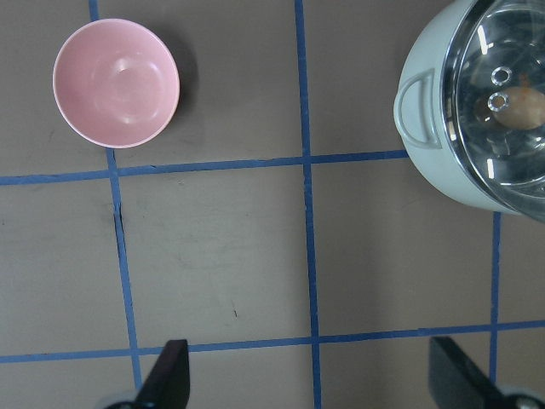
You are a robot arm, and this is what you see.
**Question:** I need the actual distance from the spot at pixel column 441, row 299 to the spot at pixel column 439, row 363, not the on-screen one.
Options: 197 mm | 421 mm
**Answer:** 421 mm

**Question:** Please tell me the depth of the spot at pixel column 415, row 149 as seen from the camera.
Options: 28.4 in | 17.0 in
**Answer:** 17.0 in

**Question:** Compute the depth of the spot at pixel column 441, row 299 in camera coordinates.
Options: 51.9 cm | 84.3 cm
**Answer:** 51.9 cm

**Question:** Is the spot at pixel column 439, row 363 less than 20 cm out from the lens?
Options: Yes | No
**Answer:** Yes

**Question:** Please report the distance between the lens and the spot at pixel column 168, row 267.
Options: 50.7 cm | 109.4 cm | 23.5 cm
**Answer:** 50.7 cm

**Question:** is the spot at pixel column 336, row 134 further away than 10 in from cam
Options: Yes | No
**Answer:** Yes

